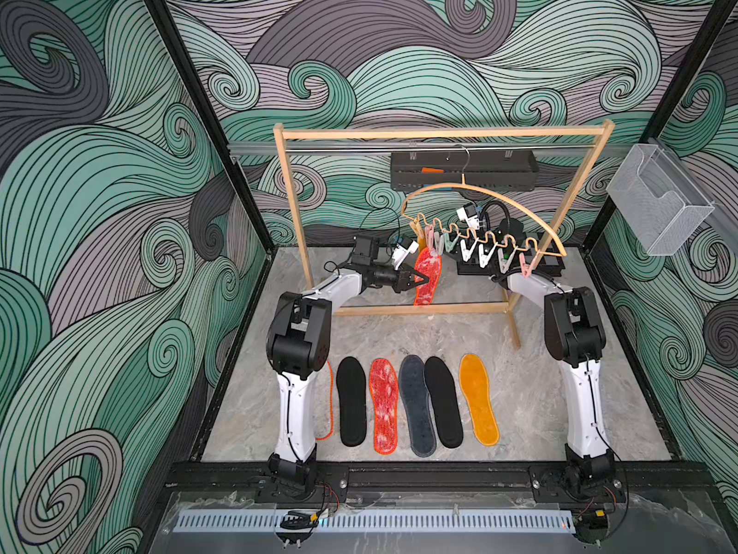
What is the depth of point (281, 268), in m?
1.175
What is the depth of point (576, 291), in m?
0.643
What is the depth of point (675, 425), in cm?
86.5
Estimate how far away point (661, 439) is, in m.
0.817
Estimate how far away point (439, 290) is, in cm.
110.8
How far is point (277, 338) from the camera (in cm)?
57.9
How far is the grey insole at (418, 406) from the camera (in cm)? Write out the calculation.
Endpoints: (409, 354), (427, 457)
Real size ≈ 25.8 cm
Size in pixels = √((427 - 409)² + (457 - 354)²) = 105 px
Focal length ≈ 340 px
Distance = focal length × real size / size in pixels = 340 × 25.8 / 105 = 83.5 cm
